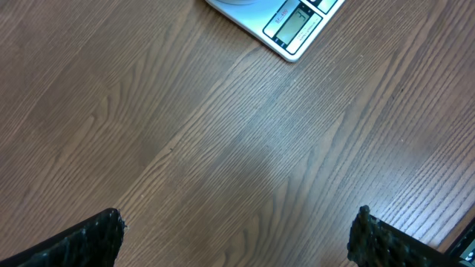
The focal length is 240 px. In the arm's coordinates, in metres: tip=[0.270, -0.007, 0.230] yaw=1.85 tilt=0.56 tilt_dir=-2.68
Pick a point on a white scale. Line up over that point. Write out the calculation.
White scale: at (286, 22)
Going straight down, the gripper lands at: (258, 174)
Offset right in the image ≈ 0.040 m
Offset up in the image ≈ 0.207 m
Image right, in the arm's axes = (cos(yaw), sin(yaw)) = (cos(1.85), sin(1.85)) = (-0.276, 0.961)
Image up, in the arm's axes = (-sin(yaw), cos(yaw)) = (-0.961, -0.276)
Move = offset right · image right + offset up · image up = 0.040 · (-0.276, 0.961) + 0.207 · (-0.961, -0.276) = (-0.210, -0.019) m
New position = tip + move = (0.270, -0.007) + (-0.210, -0.019) = (0.060, -0.026) m
Length of the move = √((-0.210)² + (-0.019)²) = 0.211 m
Lined up to begin with (within 0.02 m)? 0.211 ≥ 0.02, so no
